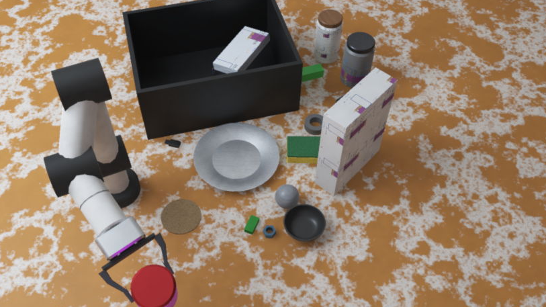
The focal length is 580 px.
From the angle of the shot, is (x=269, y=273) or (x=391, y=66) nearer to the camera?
(x=269, y=273)

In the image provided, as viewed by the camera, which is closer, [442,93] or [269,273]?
[269,273]

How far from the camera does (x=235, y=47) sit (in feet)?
4.949

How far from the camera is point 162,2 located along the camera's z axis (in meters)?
1.789

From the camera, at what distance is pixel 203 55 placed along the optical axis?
164.2 cm

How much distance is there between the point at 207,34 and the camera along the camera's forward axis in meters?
1.615

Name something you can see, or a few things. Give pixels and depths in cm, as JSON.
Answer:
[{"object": "box", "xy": [242, 50], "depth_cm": 149.7}, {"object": "sponge", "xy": [302, 149], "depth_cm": 140.6}, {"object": "nut", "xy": [268, 234], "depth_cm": 127.9}]

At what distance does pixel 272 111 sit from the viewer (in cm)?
149.7

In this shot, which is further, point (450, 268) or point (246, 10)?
point (246, 10)

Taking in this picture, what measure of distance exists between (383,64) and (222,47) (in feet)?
1.519

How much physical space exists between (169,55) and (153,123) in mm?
304

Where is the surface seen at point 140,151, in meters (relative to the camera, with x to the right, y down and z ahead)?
(-0.329, -0.005, 1.432)

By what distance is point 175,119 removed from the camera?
1.422 metres

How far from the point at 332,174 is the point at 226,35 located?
572 mm

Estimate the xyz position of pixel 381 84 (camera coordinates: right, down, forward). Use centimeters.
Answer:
(23.3, -14.8, 123.9)

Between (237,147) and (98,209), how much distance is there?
0.500m

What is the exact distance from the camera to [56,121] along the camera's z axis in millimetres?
1487

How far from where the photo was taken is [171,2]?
1.789 metres
